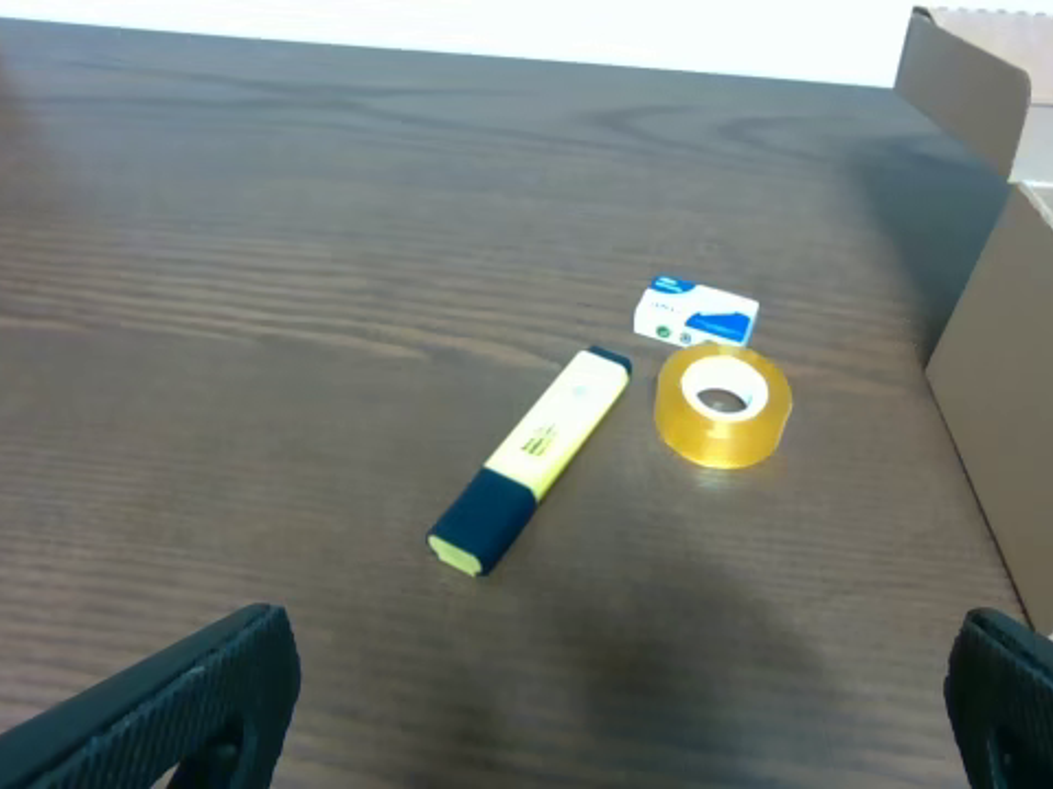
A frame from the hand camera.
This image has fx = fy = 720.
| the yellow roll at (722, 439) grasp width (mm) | 54 |
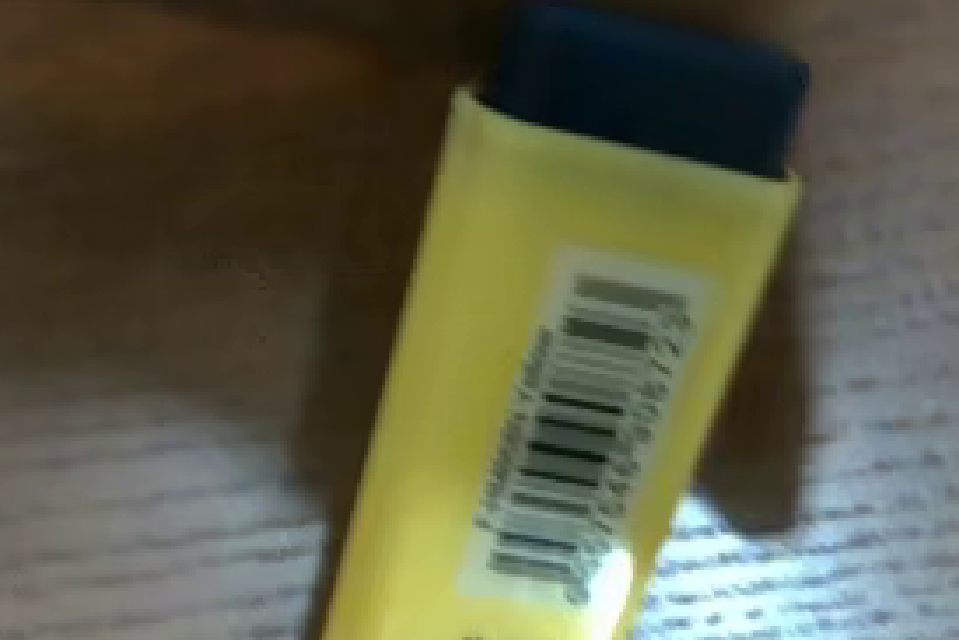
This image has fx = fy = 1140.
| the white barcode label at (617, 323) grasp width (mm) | 11 |
